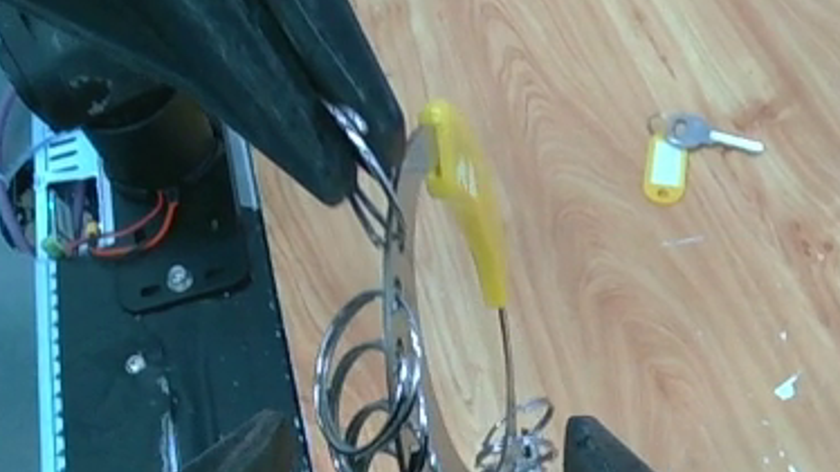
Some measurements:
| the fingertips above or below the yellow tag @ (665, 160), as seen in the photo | below |
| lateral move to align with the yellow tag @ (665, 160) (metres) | right by 0.118 |
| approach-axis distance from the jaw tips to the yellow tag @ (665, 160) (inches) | 11.7 |
